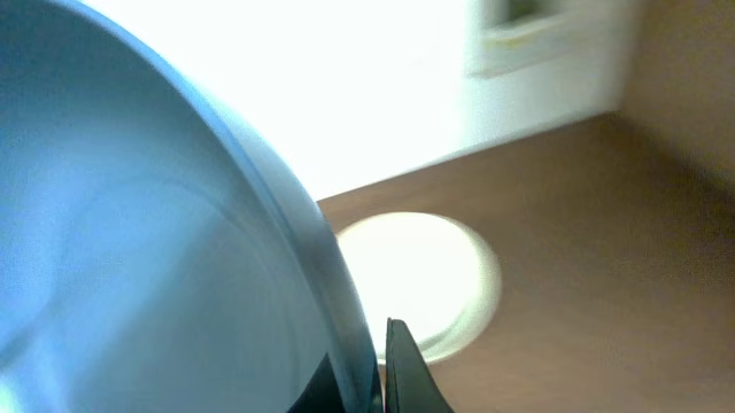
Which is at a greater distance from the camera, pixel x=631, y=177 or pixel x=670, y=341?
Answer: Pixel x=631, y=177
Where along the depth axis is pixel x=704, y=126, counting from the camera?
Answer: 19.4 inches
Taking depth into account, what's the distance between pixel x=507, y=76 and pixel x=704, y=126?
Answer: 10.4 inches
